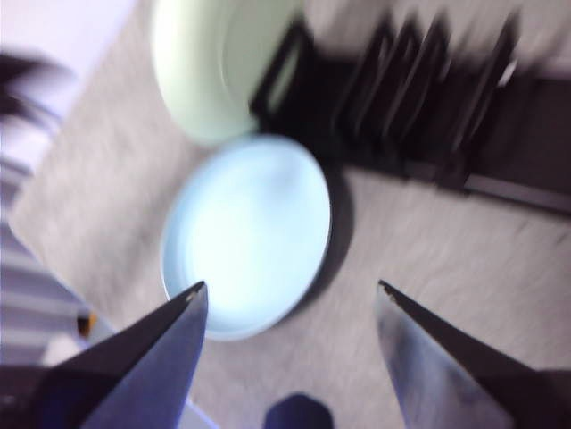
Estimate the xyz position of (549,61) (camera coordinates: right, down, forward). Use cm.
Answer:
(20.4, -12.1, 32.0)

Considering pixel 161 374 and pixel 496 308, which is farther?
pixel 496 308

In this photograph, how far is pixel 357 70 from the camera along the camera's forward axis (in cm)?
31.4

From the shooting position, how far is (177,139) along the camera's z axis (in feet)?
1.791

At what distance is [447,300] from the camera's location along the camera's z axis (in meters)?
0.296

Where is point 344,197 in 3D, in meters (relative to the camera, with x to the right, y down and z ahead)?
(0.049, -0.014, 0.376)

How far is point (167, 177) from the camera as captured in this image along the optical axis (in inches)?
20.81

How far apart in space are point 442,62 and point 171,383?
1.066 ft

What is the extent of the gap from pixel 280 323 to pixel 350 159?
0.161m

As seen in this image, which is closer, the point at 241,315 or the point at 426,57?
the point at 426,57

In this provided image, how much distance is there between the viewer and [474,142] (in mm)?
308

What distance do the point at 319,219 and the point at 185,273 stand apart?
0.549 ft

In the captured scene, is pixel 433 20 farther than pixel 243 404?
Yes

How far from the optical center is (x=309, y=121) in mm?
418

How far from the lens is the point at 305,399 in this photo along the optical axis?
32.4cm

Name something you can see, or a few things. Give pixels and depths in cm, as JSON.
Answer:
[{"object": "blue plate", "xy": [250, 228], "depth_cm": 42.1}]

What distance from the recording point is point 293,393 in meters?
0.333

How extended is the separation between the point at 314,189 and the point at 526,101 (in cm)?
18.4
